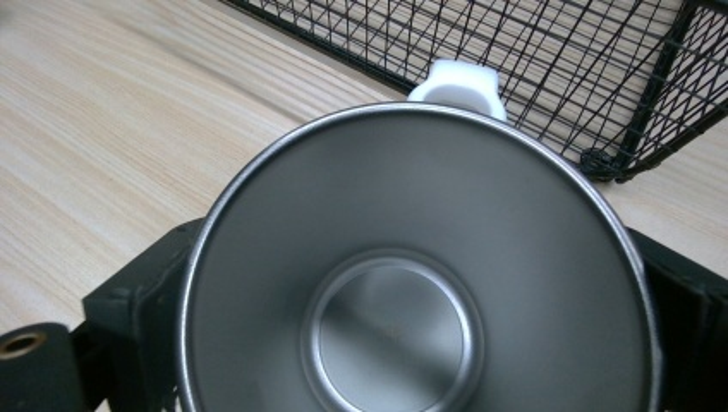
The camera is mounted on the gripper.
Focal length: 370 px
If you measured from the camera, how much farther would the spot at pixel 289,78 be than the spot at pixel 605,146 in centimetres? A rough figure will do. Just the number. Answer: 4
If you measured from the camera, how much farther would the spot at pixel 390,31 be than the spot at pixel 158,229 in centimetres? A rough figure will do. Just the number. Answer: 4
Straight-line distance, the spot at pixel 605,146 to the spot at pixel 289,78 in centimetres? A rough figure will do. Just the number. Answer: 18
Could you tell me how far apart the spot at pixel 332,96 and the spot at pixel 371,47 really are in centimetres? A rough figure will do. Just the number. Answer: 4
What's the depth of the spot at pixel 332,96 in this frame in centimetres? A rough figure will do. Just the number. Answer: 22
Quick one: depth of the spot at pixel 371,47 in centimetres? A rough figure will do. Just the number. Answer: 22
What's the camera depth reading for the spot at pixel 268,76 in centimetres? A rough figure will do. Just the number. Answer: 23
